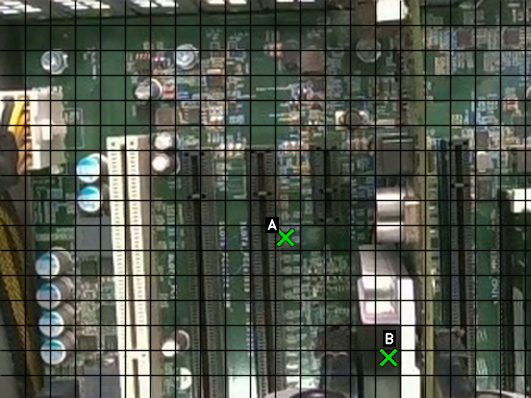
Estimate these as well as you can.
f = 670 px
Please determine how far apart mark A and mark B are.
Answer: 8.6 cm
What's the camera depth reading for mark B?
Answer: 13.6 cm
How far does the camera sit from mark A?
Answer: 21.8 cm
